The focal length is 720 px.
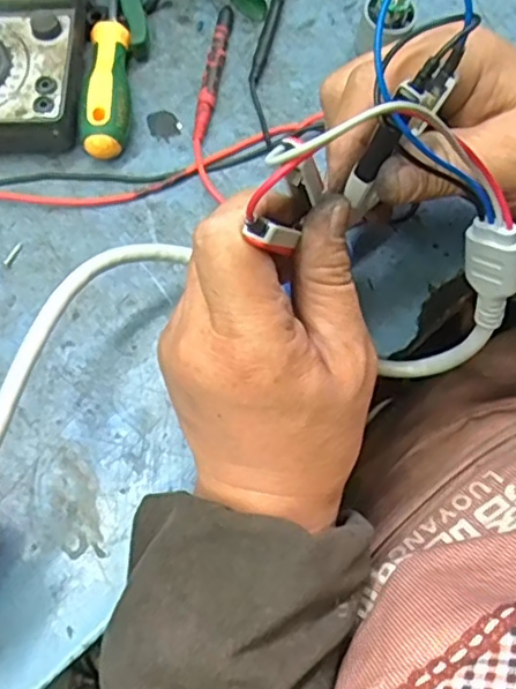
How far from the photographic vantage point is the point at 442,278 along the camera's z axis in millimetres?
375

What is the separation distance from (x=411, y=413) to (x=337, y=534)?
15.1 cm

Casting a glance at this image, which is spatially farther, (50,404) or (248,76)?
(248,76)

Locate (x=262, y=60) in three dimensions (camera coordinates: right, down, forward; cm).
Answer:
(0.3, -17.0, 42.2)

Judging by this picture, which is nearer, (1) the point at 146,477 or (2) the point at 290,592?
(2) the point at 290,592

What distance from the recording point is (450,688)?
0.748ft

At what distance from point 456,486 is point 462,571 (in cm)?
7.1

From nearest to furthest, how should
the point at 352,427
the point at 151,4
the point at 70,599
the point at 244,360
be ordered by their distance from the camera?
1. the point at 244,360
2. the point at 352,427
3. the point at 70,599
4. the point at 151,4

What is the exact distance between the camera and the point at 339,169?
0.946 feet

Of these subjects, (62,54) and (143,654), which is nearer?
(143,654)

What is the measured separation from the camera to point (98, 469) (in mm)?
353

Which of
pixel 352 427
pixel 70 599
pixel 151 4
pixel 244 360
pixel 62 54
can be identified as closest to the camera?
pixel 244 360

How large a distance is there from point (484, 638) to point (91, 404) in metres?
0.211

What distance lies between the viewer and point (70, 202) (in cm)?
40.1

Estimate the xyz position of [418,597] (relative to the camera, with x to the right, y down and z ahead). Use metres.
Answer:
(0.058, 0.091, 0.268)

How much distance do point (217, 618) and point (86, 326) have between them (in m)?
0.168

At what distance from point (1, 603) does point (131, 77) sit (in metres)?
0.294

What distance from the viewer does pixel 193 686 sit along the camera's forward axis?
274mm

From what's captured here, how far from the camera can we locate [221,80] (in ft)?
1.398

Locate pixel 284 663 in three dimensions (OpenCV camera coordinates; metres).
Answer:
(0.010, 0.116, 0.273)

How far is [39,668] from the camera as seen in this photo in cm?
32.6

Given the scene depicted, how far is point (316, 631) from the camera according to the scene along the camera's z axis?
28.6 centimetres

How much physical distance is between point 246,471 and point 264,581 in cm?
4.0
